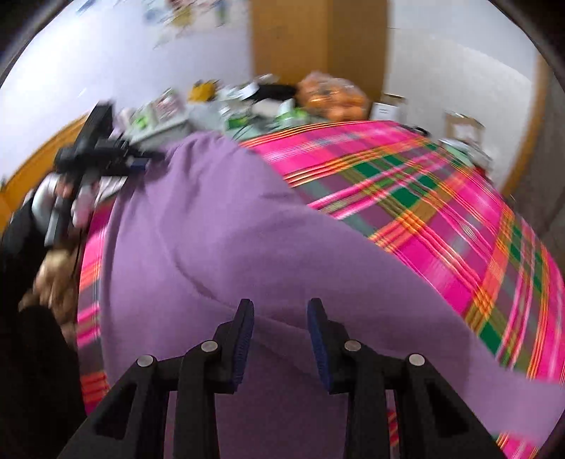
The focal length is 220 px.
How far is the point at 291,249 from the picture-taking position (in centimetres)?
16.6

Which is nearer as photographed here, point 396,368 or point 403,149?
point 396,368

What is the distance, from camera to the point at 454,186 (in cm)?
28.9

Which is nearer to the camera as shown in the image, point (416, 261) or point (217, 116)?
point (416, 261)

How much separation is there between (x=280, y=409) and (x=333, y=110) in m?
0.959

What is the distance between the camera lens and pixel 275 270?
158 mm

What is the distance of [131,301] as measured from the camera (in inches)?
6.63

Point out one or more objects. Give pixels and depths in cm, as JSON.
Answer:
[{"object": "plaid cover", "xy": [423, 197], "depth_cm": 26.1}, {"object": "sweater", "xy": [198, 230], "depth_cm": 21.1}]

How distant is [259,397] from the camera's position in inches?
3.97

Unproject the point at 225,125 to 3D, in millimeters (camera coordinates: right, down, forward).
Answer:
(-215, -478, 735)

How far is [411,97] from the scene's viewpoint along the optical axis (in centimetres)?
96.0

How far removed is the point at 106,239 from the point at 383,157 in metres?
0.452

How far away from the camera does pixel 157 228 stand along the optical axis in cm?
22.2

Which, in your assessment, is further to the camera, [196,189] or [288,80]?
[288,80]

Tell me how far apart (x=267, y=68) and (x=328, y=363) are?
1.686 meters

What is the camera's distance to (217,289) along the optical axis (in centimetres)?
16.6

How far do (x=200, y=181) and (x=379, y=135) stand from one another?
394 mm

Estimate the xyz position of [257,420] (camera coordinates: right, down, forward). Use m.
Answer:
(-0.013, 0.096, 0.092)
